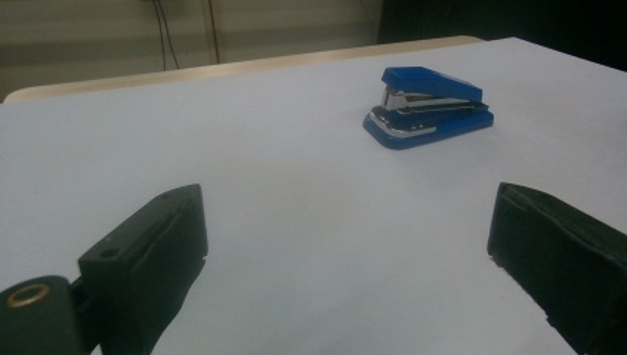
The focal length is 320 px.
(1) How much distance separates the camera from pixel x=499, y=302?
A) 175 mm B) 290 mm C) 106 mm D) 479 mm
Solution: A
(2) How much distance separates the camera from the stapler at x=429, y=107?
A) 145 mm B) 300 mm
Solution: B
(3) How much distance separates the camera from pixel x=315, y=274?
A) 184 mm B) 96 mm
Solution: A
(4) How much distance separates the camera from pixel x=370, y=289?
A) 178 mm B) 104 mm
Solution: A
